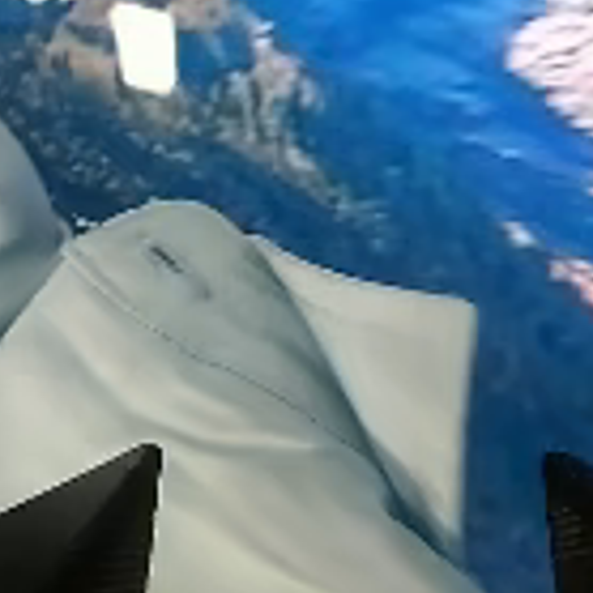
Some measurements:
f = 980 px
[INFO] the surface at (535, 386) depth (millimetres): 203
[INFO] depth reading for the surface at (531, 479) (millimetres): 216
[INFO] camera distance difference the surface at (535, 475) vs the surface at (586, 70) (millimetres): 47
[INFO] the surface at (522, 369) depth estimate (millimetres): 202
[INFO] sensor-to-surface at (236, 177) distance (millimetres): 212
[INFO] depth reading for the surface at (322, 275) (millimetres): 213
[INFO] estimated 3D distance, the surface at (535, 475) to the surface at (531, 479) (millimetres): 2
